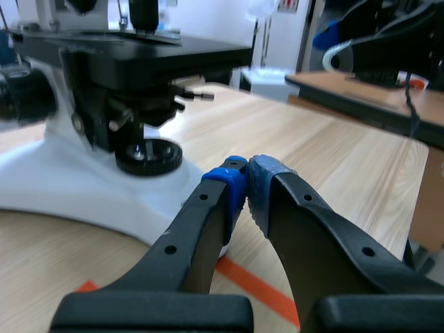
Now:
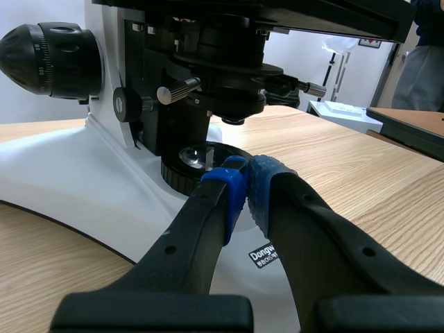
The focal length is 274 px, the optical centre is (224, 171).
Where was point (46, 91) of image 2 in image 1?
[15, 119]
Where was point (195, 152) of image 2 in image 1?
[137, 147]
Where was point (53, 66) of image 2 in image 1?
[19, 101]
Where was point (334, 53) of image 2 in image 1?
[257, 22]
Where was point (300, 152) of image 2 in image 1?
[225, 128]
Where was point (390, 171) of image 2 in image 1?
[295, 132]
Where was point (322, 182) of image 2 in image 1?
[242, 149]
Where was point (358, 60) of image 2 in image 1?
[279, 26]
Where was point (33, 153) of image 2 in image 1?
[11, 167]
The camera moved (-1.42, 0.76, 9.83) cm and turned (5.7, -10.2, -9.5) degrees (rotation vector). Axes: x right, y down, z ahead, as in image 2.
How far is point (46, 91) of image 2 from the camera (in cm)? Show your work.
In image 1: (15, 119)
Lens distortion: small
Corrected for the turn = (15, 119) rotated by (-5.7, 10.2, 9.5) degrees = (94, 125)
Parallax in x = 94 - 46 = 48 px
Pixels from centre = 94 - 224 = -130 px
Depth = (focal length * move right - pixels from centre * move ahead) / parallax = (274 * (-1.42) - (-130) * 9.83) / 48 = (-389.08 - (-1277.9)) / 48 = 888.82 / 48 = 18.5 cm
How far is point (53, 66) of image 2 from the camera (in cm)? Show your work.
In image 1: (19, 101)
Lens distortion: small
Corrected for the turn = (19, 101) rotated by (-5.7, 10.2, 9.5) degrees = (100, 110)
Parallax in x = 100 - 53 = 47 px
Pixels from centre = 100 - 224 = -124 px
Depth = (focal length * move right - pixels from centre * move ahead) / parallax = (274 * (-1.42) - (-124) * 9.83) / 47 = (-389.08 - (-1218.92)) / 47 = 829.84 / 47 = 17.7 cm
